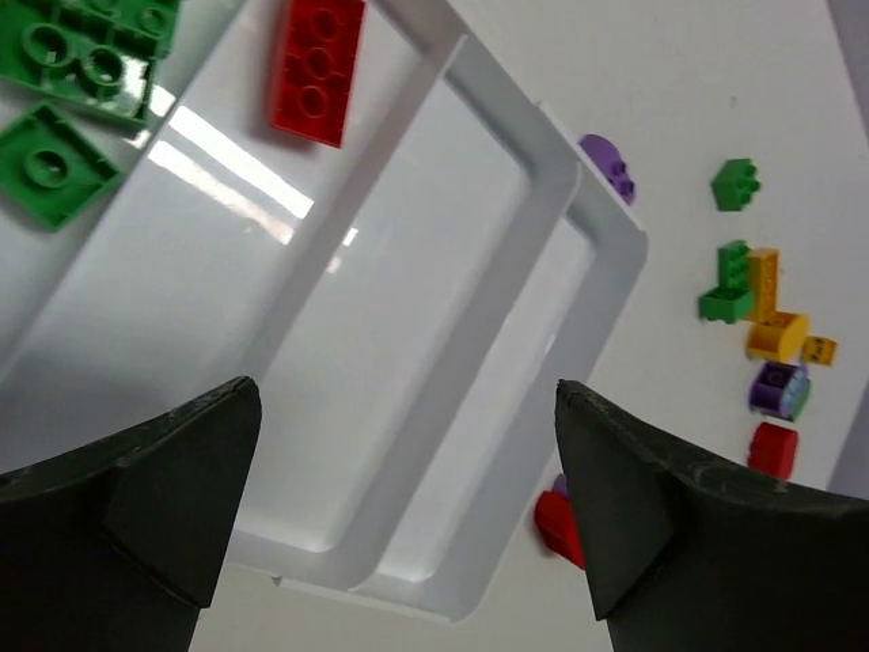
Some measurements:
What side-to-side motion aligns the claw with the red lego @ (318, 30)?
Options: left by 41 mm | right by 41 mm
left by 41 mm
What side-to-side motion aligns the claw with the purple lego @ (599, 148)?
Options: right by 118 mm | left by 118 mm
right by 118 mm
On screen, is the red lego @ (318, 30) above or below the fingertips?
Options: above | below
above
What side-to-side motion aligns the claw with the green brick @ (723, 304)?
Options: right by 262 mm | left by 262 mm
right by 262 mm
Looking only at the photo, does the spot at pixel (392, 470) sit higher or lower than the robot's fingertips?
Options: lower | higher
lower
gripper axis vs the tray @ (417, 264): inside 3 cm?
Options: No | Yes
No
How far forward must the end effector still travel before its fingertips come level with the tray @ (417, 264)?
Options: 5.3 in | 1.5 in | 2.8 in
5.3 in
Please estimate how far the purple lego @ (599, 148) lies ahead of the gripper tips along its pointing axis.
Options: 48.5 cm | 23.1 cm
23.1 cm
